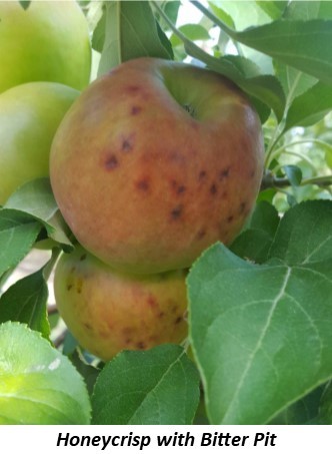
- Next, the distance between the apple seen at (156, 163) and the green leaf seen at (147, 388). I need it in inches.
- About 3.5 inches.
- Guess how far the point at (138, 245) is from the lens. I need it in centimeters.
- About 34.6 centimeters.
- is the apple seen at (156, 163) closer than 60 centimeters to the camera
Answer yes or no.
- Yes.
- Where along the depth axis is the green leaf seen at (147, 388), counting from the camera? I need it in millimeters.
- About 359 millimeters.
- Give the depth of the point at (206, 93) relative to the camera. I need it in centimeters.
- About 36.0 centimeters.
